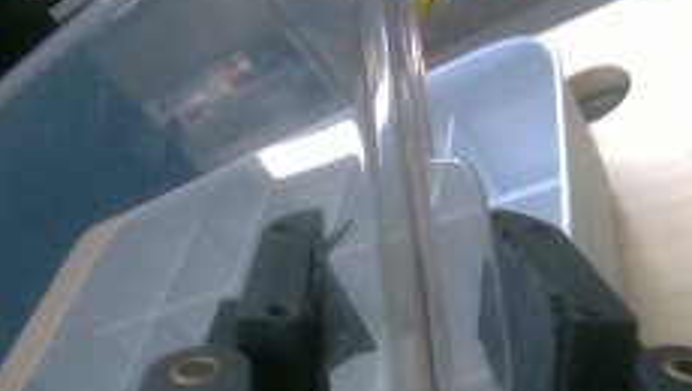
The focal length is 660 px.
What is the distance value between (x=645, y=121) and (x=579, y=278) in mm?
275

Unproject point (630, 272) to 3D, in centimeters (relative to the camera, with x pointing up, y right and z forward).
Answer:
(-3.2, 11.9, 27.3)

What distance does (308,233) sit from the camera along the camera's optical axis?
9.3cm

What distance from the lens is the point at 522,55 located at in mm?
288

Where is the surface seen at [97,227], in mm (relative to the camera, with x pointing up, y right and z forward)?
(-12, -95, 251)

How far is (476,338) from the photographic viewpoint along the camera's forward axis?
0.093 meters

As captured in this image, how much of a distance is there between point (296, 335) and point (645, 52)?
0.344 m

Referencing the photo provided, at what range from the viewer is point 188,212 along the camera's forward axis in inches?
8.92

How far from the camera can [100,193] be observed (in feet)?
0.821

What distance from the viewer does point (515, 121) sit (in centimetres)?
30.7

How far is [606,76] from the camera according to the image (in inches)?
14.33

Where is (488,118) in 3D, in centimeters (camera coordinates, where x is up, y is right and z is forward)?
(3.6, 6.8, 31.1)

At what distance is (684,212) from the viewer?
0.912 feet

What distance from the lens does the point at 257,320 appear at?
0.072m
